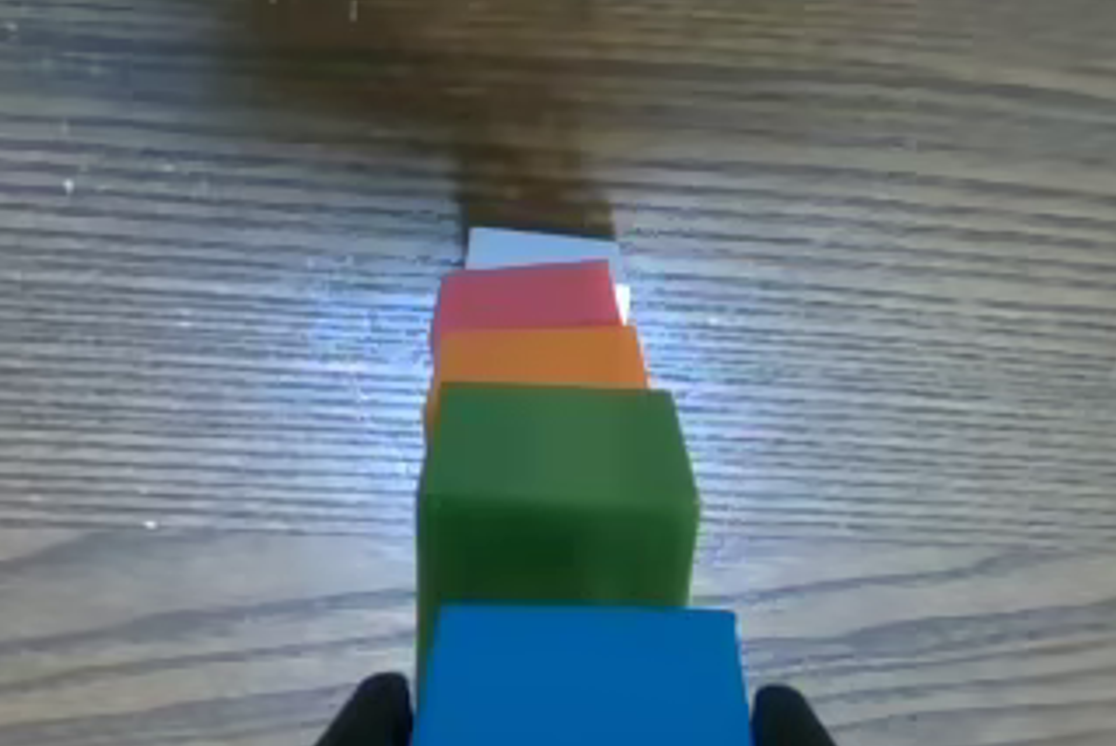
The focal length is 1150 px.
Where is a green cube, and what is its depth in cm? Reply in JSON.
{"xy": [554, 488], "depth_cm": 10.5}
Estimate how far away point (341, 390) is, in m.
0.210
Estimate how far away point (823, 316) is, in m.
0.208
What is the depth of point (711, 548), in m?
0.226
